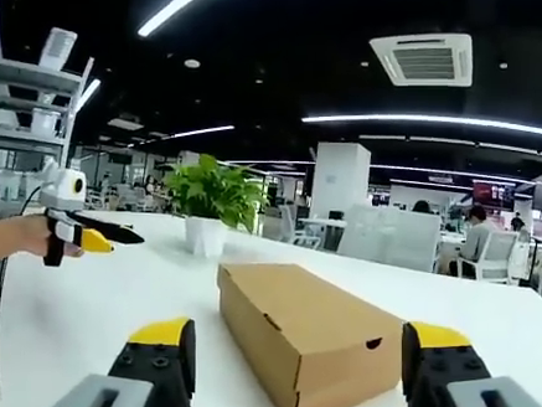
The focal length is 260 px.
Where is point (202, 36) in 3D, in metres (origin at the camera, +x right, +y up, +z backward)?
(-0.790, 1.846, -2.403)

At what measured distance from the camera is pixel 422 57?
1.856m

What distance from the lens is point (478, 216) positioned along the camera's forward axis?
214.1 cm

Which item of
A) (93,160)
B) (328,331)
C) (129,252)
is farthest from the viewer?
(93,160)

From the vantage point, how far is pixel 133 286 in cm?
48.1

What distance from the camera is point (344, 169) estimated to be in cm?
494.9

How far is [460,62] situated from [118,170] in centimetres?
632.6

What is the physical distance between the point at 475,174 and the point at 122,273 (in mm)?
6125

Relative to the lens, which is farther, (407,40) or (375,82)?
(375,82)

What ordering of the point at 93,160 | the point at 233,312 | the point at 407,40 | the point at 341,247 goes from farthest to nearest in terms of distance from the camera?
1. the point at 93,160
2. the point at 407,40
3. the point at 341,247
4. the point at 233,312

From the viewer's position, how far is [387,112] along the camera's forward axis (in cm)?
354.4

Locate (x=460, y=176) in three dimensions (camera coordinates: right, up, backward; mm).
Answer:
(4011, 588, -4472)

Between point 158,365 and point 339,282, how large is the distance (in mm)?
717

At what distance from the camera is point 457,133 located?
3747 mm

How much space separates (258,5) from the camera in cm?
186.6

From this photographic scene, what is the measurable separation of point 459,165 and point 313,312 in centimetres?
594.6

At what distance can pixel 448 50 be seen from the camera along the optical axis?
159.4 cm

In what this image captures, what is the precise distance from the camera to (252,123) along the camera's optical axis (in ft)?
16.333

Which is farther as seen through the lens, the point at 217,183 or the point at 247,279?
the point at 217,183

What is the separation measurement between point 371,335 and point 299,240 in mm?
3041

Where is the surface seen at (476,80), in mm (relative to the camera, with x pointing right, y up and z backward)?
(2286, 1424, -2011)

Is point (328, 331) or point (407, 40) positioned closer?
point (328, 331)

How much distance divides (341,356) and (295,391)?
0.051 metres
